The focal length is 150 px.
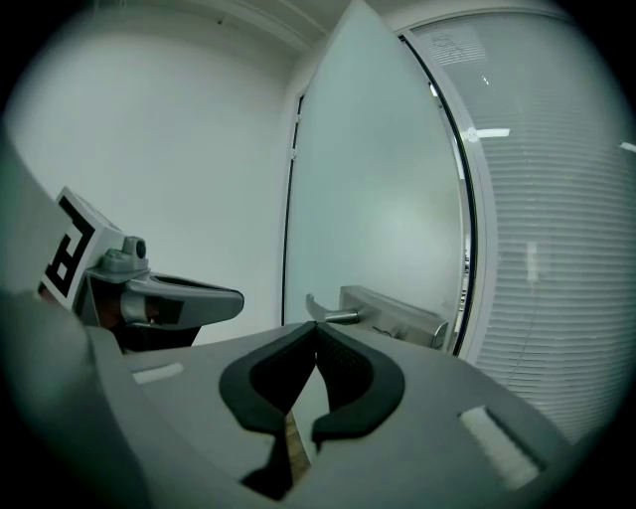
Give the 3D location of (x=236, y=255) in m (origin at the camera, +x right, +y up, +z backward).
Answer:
(-0.470, -0.017, -0.783)

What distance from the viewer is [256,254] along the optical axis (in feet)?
2.750

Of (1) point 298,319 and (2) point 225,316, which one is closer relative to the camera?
(2) point 225,316

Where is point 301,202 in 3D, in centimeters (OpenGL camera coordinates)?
(-9.3, 26.6, -76.2)

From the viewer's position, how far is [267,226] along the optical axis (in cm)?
86.5

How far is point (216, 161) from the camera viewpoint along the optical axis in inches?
27.65

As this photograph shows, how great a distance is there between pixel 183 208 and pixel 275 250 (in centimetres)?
57.0

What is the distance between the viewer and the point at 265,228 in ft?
2.825

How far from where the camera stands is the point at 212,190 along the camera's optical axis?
2.307ft

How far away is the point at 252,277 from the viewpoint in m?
0.829

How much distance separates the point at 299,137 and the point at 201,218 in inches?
29.89

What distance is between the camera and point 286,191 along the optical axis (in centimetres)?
85.0

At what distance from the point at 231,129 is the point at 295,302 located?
1.158 metres

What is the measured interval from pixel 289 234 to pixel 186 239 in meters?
0.567

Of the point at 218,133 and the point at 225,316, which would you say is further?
the point at 218,133

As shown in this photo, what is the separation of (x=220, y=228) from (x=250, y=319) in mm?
563

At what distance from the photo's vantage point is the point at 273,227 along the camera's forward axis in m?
0.868

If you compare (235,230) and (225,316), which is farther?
(235,230)

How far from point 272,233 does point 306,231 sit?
261mm

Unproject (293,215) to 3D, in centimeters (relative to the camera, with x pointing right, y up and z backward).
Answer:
(-14.3, 21.0, -81.4)

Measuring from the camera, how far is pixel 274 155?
88.0 cm
